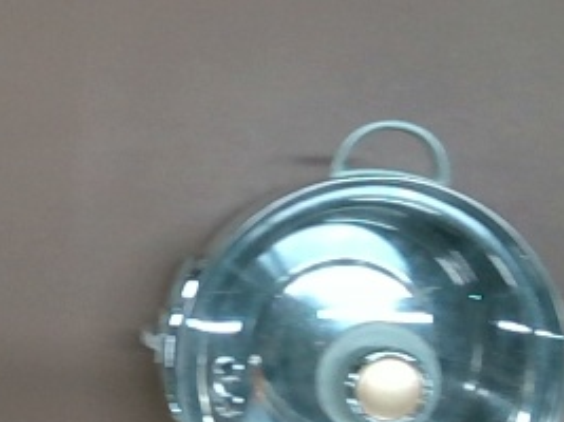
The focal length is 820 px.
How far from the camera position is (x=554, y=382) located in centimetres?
54.6

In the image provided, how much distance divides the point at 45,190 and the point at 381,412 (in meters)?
0.31

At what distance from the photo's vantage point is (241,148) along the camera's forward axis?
2.071 feet

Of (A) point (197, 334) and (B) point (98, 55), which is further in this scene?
(B) point (98, 55)

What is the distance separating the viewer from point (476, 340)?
0.56m

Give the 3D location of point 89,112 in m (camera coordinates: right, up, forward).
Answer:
(-0.147, 0.075, 0.623)

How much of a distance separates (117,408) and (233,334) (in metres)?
0.15

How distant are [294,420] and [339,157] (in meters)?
0.21

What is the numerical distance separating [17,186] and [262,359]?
0.784ft

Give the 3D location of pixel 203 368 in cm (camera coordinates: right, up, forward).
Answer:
(-4.9, -9.9, 50.7)

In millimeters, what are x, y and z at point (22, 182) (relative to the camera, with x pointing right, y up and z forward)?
(-200, 23, 616)

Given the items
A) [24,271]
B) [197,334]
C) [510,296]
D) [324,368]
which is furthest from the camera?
[24,271]

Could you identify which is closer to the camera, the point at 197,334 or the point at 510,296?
the point at 197,334

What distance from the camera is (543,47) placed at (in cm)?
65.4

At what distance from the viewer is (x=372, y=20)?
644 millimetres

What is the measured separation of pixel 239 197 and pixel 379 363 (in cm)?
21.5

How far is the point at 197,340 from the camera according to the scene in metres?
0.51

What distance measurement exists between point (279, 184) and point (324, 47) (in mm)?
107

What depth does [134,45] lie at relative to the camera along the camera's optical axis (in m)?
0.63

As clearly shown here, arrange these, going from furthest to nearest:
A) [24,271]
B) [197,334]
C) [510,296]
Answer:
[24,271]
[510,296]
[197,334]

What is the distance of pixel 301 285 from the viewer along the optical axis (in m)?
0.54

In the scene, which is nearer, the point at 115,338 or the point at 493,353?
the point at 493,353

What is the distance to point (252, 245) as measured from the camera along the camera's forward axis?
0.52 metres
